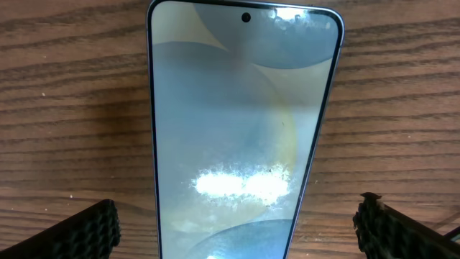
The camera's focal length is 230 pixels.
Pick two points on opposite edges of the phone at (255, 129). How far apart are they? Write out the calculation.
Real span ≈ 7.7 cm
Endpoints: (152, 129), (319, 129)
Span in the image = 319 − 152 = 167 px
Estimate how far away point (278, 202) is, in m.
0.12
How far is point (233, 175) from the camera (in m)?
0.12
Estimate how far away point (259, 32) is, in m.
0.09
